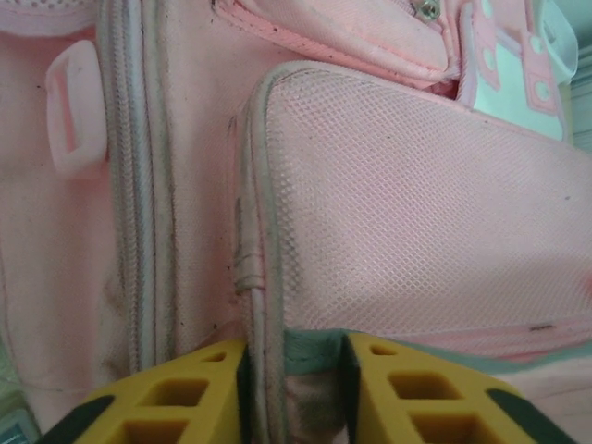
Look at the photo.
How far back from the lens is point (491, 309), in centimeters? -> approximately 14.0 cm
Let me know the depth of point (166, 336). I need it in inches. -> approximately 3.6 in
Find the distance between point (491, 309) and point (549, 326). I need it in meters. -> approximately 0.043 m
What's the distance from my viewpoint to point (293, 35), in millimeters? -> approximately 127 mm
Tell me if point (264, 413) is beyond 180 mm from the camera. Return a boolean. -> false
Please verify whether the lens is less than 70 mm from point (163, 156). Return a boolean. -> false
